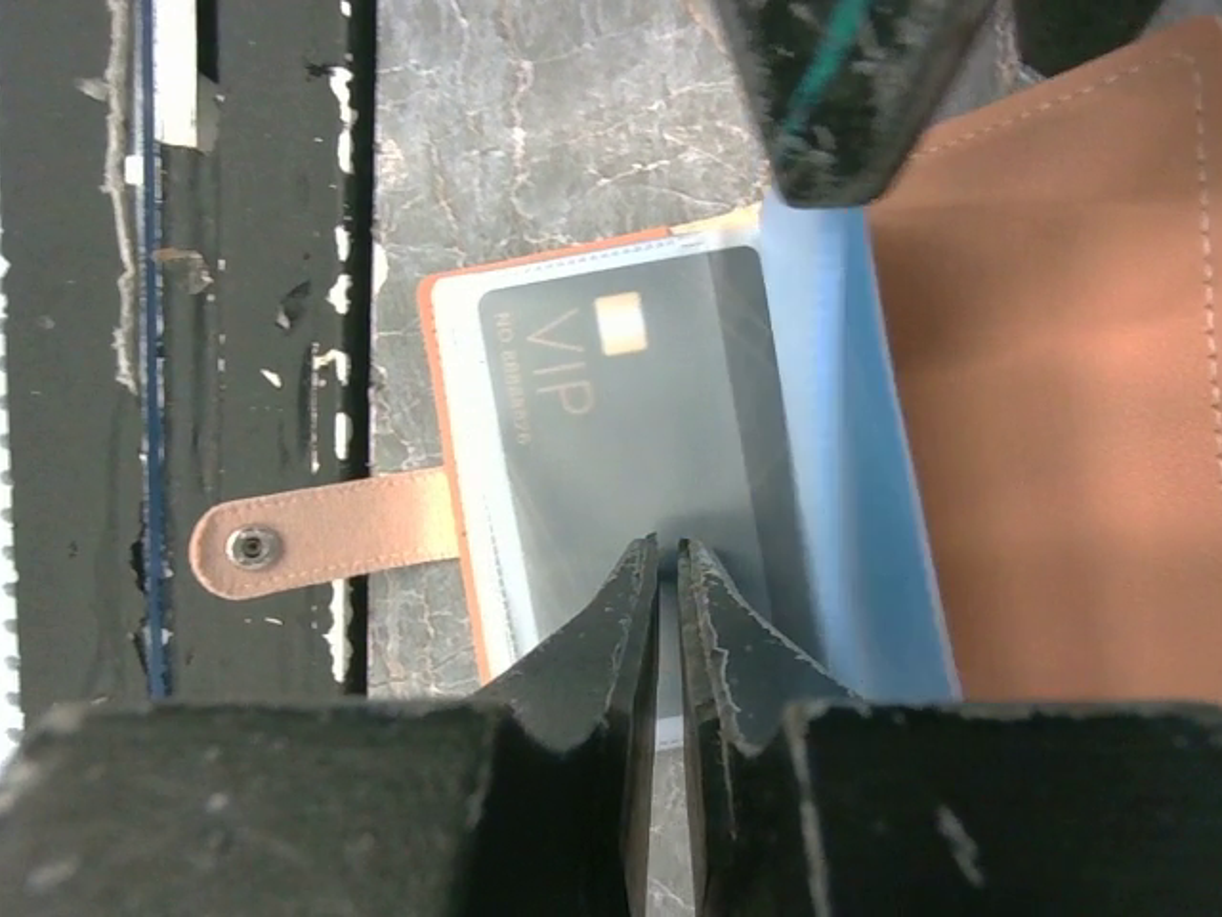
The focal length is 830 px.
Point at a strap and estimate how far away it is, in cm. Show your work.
Position in the image: (294, 539)
Opposite edges: (313, 488), (329, 579)
Apparent size = √((329 − 313)² + (579 − 488)²) = 92 px
Real size ≈ 2.1 cm
Depth = focal length × real size ÷ apparent size = 830 × 2.1 ÷ 92 = 18.9 cm
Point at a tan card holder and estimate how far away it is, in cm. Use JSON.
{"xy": [1058, 220], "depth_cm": 11.3}
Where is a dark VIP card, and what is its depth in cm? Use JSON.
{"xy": [631, 348], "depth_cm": 15.1}
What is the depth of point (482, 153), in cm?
18.3
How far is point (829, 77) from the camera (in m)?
0.078
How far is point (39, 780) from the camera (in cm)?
3.3
